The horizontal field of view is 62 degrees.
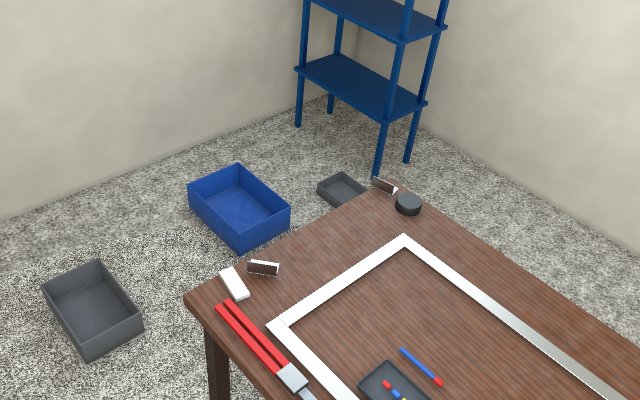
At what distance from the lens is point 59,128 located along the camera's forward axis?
2847 millimetres

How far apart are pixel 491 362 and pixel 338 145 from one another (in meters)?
2.339

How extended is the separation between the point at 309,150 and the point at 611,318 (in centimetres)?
205.6

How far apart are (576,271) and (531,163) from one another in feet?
2.528

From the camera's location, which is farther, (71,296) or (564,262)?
(564,262)

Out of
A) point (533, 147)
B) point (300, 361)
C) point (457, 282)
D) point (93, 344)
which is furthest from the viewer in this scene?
point (533, 147)

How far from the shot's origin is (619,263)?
310.0 cm

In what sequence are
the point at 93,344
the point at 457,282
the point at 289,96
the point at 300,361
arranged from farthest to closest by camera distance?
the point at 289,96 > the point at 93,344 > the point at 457,282 > the point at 300,361

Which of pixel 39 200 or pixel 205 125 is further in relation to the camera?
pixel 205 125

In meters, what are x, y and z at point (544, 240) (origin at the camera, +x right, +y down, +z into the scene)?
(1.342, 0.242, 3.191)

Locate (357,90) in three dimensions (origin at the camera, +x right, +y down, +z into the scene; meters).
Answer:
(0.238, -0.695, 3.388)

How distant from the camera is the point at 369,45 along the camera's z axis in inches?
160.29

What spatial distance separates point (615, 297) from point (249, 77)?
2.576 metres

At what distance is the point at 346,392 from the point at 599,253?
2311mm

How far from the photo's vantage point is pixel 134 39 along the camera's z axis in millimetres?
2867

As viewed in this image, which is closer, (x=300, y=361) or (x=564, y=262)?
(x=300, y=361)

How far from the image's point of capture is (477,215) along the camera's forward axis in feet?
10.853

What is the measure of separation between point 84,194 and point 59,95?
0.635 metres

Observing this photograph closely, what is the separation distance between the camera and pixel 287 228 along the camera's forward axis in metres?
3.042

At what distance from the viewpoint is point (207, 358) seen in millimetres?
1906

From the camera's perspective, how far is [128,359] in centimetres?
235.9

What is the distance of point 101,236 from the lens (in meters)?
2.894

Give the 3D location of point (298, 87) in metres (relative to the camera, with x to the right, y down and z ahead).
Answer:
(-0.147, -0.770, 3.653)
